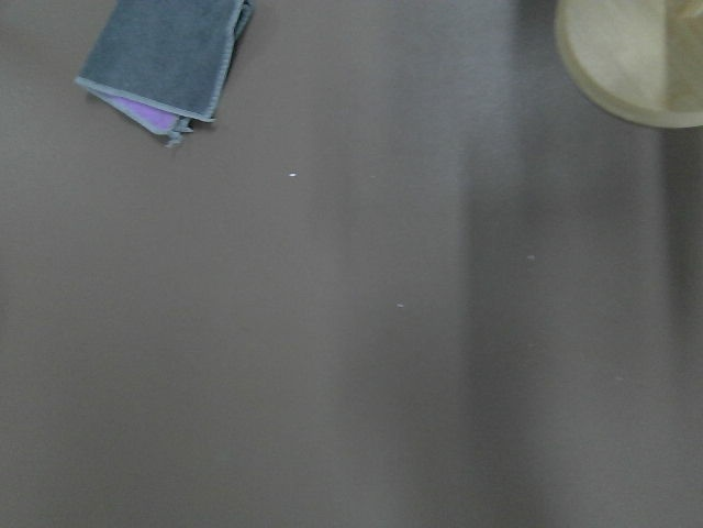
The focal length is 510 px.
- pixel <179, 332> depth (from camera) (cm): 39.5
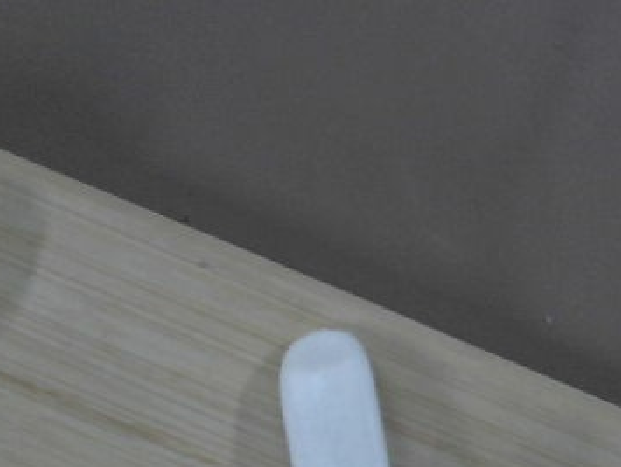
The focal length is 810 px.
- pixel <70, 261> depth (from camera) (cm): 15.8
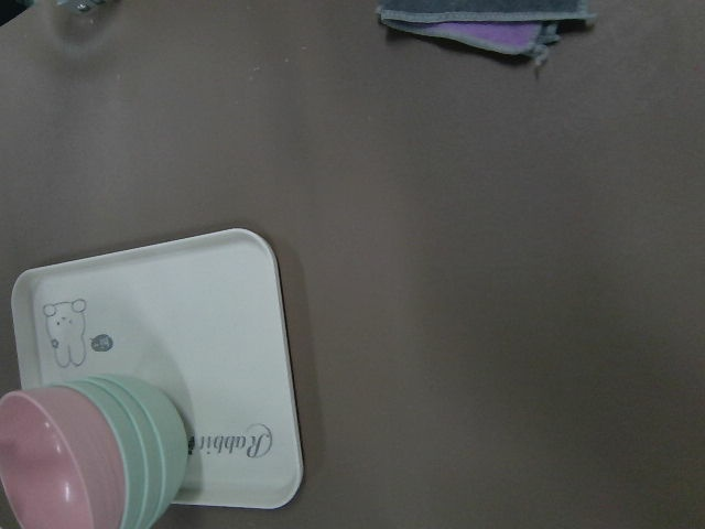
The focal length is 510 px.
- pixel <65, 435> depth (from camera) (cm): 32.2
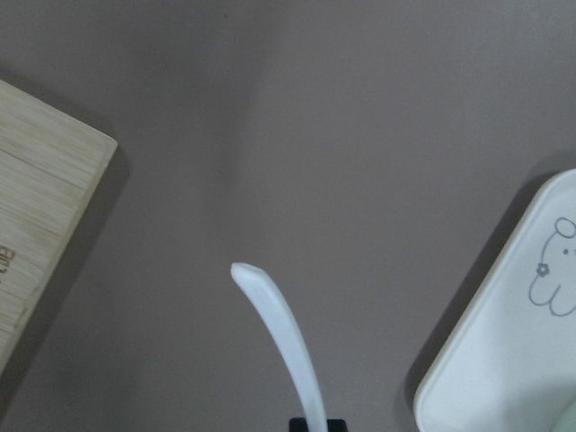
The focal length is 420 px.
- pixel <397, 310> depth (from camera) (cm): 28.9
